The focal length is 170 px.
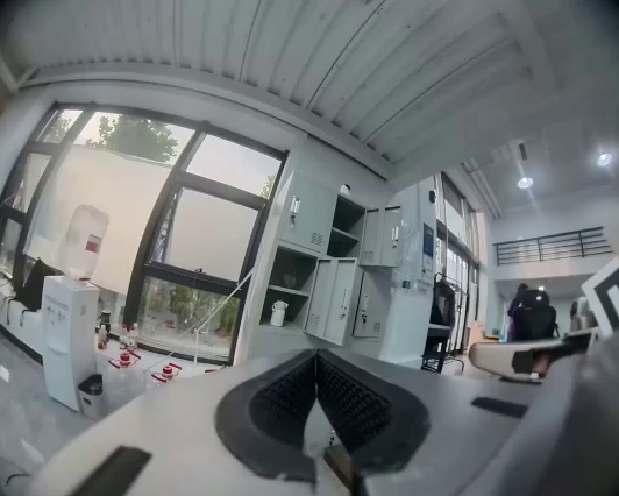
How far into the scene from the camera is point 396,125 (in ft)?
4.921

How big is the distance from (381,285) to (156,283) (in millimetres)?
1795

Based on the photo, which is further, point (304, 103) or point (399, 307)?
point (304, 103)

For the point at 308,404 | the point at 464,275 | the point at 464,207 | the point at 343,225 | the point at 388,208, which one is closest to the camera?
the point at 308,404

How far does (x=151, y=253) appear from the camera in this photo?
1.176m

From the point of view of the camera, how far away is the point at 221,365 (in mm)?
1236

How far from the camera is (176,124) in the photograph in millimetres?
1408

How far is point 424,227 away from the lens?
222.9 cm

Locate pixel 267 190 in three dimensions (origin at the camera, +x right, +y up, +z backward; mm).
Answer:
(-430, 588, -1729)

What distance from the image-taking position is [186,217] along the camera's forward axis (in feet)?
4.725

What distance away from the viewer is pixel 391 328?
111.9 cm

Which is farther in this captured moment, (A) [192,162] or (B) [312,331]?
(A) [192,162]

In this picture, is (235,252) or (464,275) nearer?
(235,252)

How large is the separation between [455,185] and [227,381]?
552.9cm

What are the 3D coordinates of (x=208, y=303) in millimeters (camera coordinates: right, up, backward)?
(-878, -471, -1364)

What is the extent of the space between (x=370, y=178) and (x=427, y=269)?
1.435m

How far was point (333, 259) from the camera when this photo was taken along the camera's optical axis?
3.005 feet

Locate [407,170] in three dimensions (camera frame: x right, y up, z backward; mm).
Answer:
(1116, 902, -1785)

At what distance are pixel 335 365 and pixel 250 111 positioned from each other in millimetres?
2047

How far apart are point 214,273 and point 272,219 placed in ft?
2.609

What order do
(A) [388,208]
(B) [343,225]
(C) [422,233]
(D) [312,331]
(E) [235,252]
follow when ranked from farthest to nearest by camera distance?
(C) [422,233]
(E) [235,252]
(B) [343,225]
(A) [388,208]
(D) [312,331]

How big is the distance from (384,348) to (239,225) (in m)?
1.627

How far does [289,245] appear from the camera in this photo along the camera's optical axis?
3.074 feet
